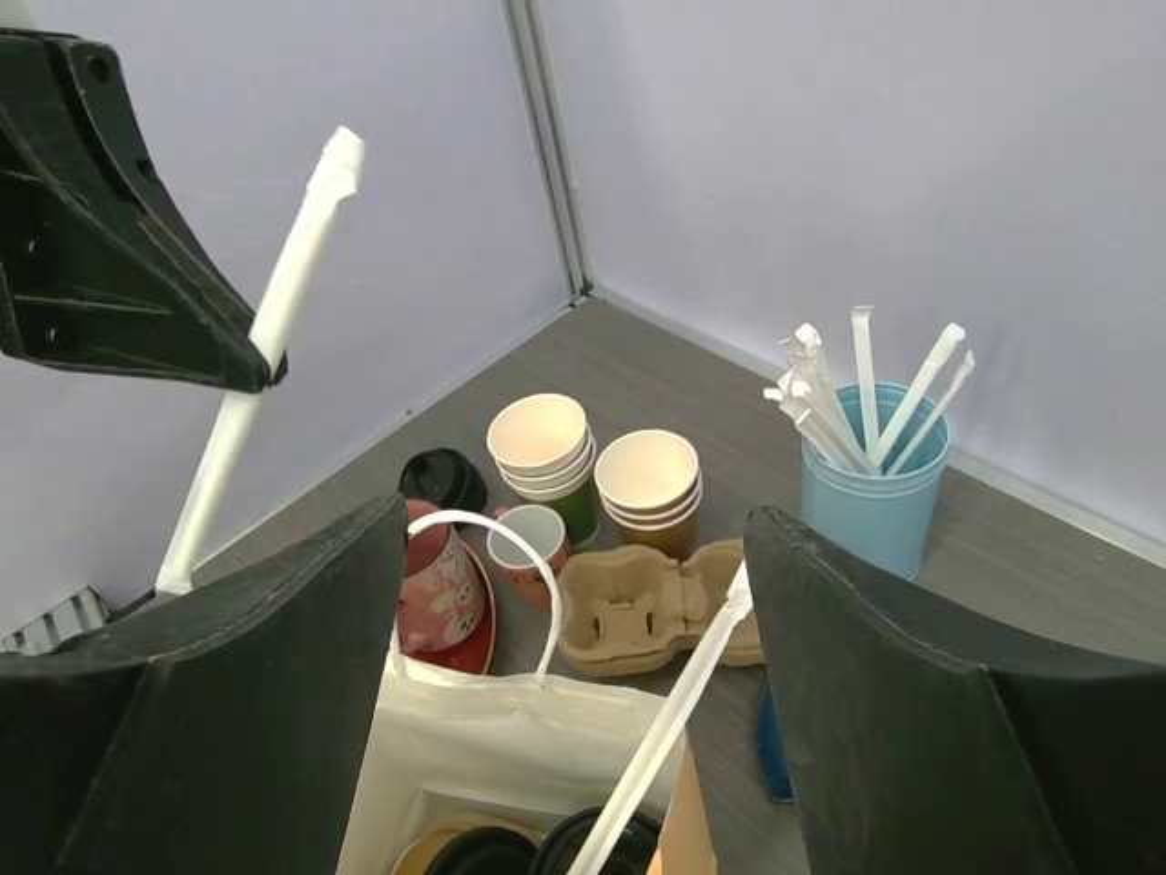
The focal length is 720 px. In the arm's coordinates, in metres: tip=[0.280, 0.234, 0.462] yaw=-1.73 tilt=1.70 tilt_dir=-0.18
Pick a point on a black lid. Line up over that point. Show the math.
Black lid: pixel (483, 848)
Where the gripper would land: (656, 822)
Error right in the picture ~ -0.114 m
Error up in the picture ~ 0.045 m (as if seen from straight overhead; perspective puts the point's pixel below the landing spot)
Picture right, in the arm's axes = (cos(yaw), sin(yaw)) = (cos(-1.73), sin(-1.73)) = (-0.159, -0.987)
Picture up, in the arm's axes = (-sin(yaw), cos(yaw)) = (0.987, -0.159)
Move = error right * picture right + error up * picture up = -0.114 * (-0.159, -0.987) + 0.045 * (0.987, -0.159) = (0.063, 0.105) m
Target = tip + move = (0.280, 0.234) + (0.063, 0.105) = (0.343, 0.339) m
Length of the move = sqrt(0.063**2 + 0.105**2) = 0.122 m
Lined up before the move (within 0.02 m)? 0.122 >= 0.02, so no
